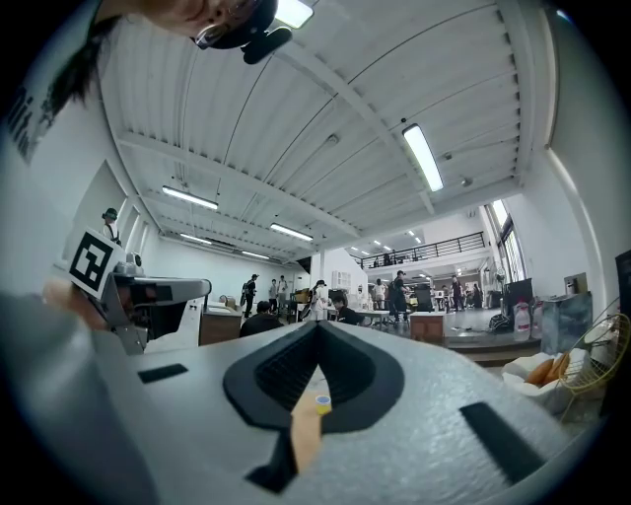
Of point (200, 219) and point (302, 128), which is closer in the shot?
point (302, 128)

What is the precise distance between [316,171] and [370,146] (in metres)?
0.872

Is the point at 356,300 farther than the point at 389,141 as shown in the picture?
Yes

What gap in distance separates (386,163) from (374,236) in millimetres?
2124

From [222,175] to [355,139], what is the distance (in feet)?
6.687

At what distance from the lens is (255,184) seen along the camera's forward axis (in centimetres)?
231.8

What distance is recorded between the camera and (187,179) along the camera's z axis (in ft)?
7.253

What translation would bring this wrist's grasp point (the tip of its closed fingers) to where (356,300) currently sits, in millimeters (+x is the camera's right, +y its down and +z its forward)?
(1165, 1522, 4031)

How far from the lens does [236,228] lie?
4.252 meters

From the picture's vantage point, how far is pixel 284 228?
345.8 centimetres

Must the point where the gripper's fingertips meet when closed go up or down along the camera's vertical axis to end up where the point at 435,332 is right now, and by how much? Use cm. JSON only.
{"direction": "down", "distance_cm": 139.2}

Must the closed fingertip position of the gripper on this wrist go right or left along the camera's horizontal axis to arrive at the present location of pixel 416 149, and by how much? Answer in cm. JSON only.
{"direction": "right", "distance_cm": 108.5}

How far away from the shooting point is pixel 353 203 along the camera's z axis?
289.6 centimetres

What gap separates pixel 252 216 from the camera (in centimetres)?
362.1

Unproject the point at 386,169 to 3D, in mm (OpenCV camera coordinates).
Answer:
(1060, -1186, 1968)

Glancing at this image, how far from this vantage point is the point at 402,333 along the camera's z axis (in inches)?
102.70

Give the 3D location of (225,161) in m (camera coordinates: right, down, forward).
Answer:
(-1.461, -1.365, 1.924)

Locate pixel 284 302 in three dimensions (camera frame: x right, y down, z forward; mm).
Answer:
(-1272, 2140, 5435)

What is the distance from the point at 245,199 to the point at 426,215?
154.27 inches

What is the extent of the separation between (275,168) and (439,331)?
3785 millimetres

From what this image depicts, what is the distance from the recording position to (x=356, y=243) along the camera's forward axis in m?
4.201

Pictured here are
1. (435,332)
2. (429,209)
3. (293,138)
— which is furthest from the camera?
(429,209)

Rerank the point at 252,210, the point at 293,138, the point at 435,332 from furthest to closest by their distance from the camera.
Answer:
1. the point at 252,210
2. the point at 435,332
3. the point at 293,138

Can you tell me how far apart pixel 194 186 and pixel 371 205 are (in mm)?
3750

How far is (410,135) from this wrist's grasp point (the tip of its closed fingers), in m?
1.810

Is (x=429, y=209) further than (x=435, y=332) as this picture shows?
Yes

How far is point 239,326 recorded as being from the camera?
5.163 ft
